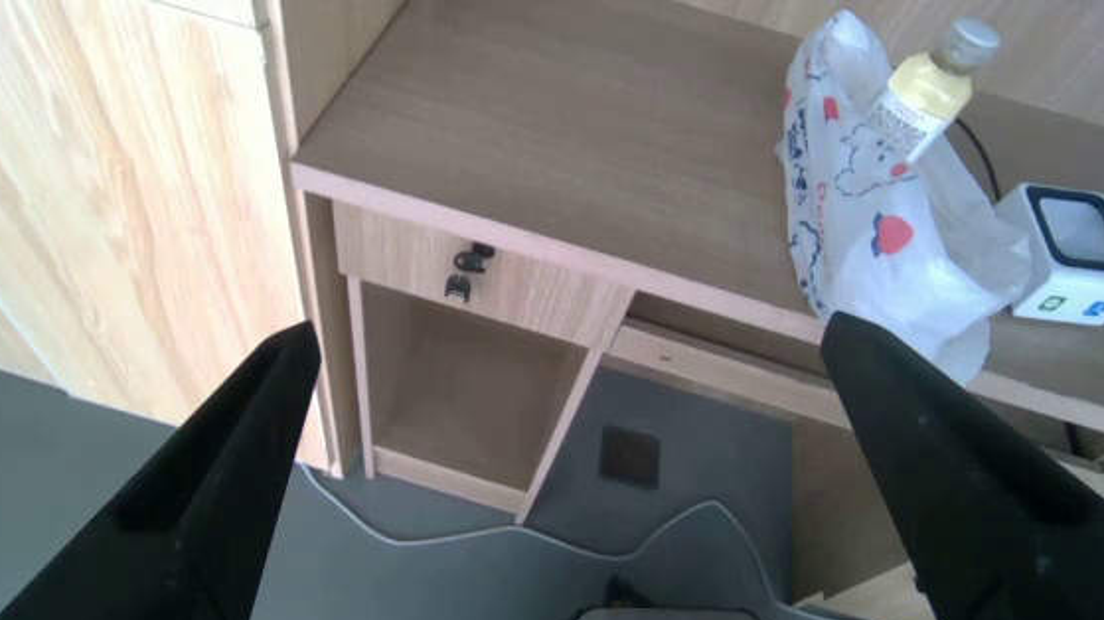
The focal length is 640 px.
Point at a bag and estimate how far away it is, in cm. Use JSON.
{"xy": [852, 198], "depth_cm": 46.9}
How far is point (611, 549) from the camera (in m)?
1.132
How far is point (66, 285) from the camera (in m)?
0.770
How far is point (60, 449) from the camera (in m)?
1.093
